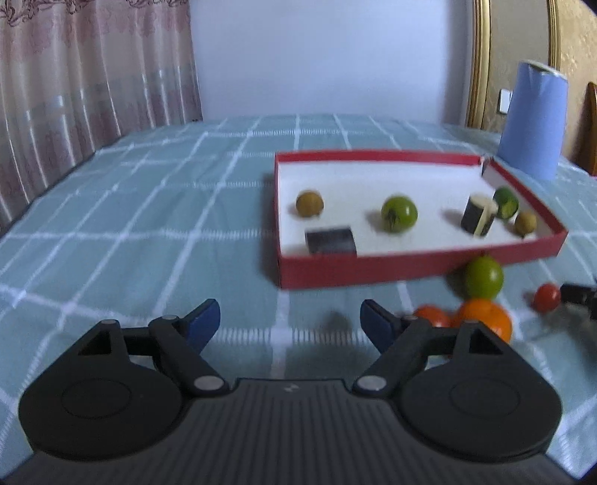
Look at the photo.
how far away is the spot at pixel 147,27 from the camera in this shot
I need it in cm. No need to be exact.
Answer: Depth: 80 centimeters.
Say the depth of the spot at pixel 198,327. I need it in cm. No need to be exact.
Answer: Roughly 11 centimeters from the viewpoint.
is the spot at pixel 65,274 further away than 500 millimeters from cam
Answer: no
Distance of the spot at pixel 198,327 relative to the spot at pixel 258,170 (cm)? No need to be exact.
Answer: Looks like 28 centimeters.
